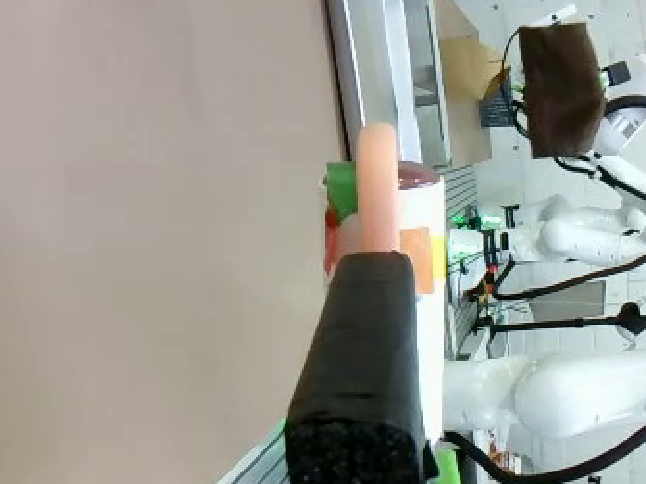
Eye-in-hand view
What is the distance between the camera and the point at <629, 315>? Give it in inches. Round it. 103 in
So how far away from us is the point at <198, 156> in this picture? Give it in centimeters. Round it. 48 cm
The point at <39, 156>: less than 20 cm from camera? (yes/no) No
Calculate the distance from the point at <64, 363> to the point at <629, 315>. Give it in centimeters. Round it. 266 cm
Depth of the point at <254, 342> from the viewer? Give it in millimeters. 535 mm
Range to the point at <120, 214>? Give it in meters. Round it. 0.39 m
